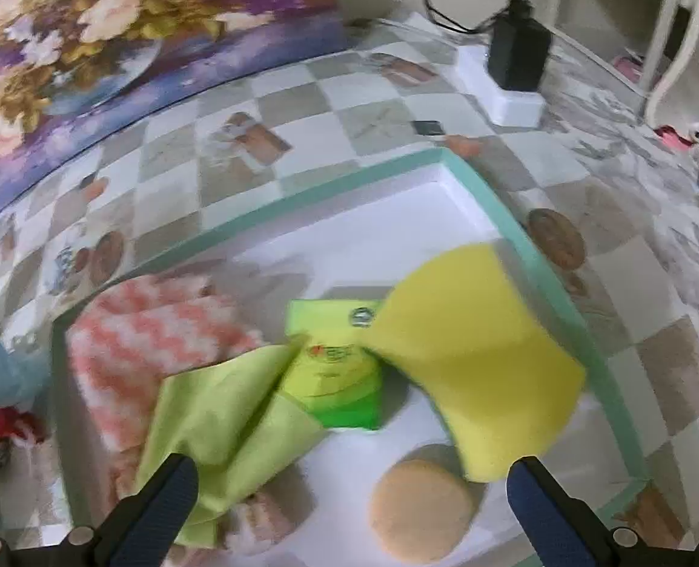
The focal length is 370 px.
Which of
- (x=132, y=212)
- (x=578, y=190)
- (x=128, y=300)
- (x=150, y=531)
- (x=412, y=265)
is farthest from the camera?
(x=132, y=212)

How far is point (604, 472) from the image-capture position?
145 millimetres

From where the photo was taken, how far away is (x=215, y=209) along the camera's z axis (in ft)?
0.86

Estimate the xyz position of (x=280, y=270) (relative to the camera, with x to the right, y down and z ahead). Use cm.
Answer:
(-4.1, -0.9, 22.4)

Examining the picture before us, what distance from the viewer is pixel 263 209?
21.5cm

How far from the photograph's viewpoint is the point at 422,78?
0.33 meters

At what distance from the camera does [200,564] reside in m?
0.14

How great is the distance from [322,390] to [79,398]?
0.17 meters

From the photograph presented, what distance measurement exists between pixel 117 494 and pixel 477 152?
1.107 feet

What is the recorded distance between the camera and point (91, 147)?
0.36 metres

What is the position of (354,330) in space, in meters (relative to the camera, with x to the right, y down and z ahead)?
(0.002, 0.022, 0.174)

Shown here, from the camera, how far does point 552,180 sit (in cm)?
25.4

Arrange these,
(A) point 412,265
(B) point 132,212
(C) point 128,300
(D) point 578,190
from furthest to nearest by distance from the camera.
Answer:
(B) point 132,212
(D) point 578,190
(A) point 412,265
(C) point 128,300

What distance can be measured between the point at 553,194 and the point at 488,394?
0.591 feet

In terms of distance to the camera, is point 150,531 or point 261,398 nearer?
point 150,531

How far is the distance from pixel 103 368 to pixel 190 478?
8.4 centimetres

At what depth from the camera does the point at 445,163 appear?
0.23 metres

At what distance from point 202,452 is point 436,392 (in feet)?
0.35

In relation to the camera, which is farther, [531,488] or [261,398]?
[261,398]

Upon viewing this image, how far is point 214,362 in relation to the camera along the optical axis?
0.17m

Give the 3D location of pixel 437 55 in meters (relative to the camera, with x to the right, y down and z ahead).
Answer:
(0.096, -0.263, 0.358)

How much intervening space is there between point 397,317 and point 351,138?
183 millimetres
